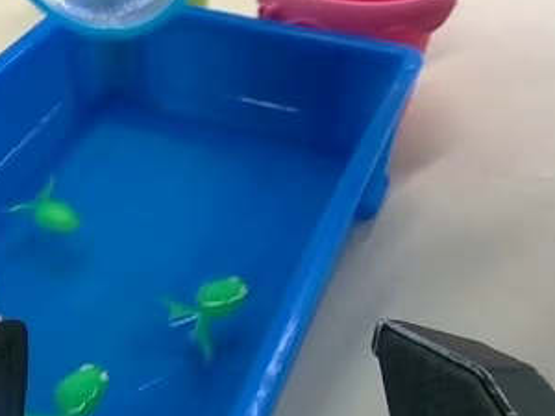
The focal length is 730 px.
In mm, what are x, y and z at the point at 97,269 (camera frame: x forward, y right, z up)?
(336, -85, -29)

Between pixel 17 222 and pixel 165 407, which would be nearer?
pixel 165 407

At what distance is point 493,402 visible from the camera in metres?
0.073

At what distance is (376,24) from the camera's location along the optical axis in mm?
399

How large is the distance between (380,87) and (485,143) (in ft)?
0.348

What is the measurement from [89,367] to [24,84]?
0.491ft

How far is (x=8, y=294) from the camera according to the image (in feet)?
1.039

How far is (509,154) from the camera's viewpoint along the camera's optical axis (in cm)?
46.5

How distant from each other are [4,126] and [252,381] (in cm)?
19.2

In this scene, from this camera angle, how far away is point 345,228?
0.925 ft

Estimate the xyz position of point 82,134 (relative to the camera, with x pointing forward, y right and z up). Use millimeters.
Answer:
(405, -110, 41)

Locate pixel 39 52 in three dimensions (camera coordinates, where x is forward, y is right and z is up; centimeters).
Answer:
(35.6, -11.7, 7.6)

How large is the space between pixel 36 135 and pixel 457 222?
0.747ft

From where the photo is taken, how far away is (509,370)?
0.077m

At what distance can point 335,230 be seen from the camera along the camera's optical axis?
276 millimetres

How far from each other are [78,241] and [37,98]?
0.075m

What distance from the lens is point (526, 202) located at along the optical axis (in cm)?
43.2

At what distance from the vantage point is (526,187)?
44.3cm

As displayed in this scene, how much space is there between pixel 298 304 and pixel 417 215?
17.6 cm
